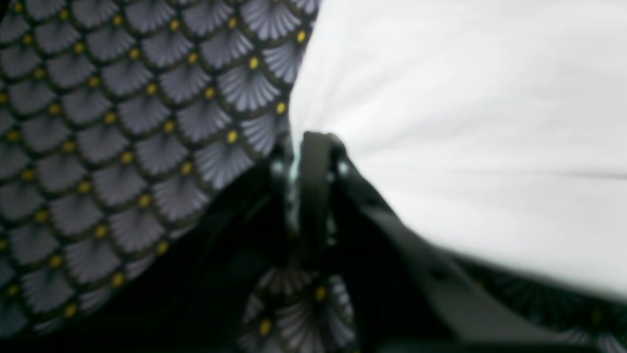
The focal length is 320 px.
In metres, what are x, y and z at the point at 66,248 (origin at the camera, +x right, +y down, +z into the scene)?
(-0.129, 0.038, 0.160)

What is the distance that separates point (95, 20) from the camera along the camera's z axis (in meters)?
0.192

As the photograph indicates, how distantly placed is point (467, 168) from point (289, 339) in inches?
3.92

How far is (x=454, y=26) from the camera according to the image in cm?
14.2

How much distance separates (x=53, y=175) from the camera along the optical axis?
0.560ft

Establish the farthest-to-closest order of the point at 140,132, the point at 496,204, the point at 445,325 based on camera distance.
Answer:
the point at 140,132, the point at 496,204, the point at 445,325

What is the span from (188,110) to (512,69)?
15.0 cm

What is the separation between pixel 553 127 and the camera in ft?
0.410

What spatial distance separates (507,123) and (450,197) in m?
0.037

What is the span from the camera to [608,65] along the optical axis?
12.7 centimetres

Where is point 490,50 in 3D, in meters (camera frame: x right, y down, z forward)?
(0.075, -0.054, 0.137)

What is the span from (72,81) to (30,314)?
0.427 ft

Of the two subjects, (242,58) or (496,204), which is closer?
(496,204)

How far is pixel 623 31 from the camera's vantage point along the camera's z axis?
129 mm

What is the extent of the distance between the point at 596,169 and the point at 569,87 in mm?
34

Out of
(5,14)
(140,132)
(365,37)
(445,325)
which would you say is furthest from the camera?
(5,14)

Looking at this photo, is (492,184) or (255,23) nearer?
(492,184)

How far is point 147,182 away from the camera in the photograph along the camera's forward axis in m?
0.159

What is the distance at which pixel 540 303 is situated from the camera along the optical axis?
0.383ft

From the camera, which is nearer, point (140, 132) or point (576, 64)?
point (576, 64)

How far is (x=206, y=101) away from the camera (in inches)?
6.39

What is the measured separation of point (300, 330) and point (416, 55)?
0.127 m

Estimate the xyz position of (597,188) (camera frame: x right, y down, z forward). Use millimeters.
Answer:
(102, 4, 118)
